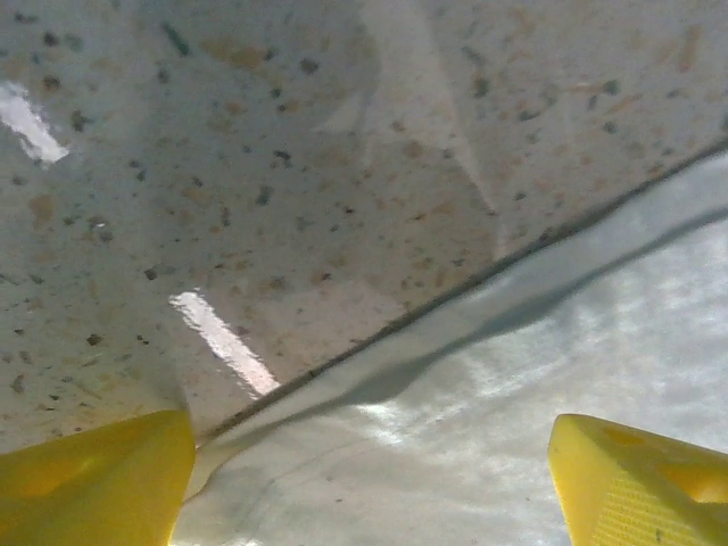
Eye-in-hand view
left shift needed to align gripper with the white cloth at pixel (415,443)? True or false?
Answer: False.
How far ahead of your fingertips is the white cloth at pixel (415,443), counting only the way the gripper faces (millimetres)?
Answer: About 14 mm.
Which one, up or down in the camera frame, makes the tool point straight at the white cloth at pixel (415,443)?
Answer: Down.
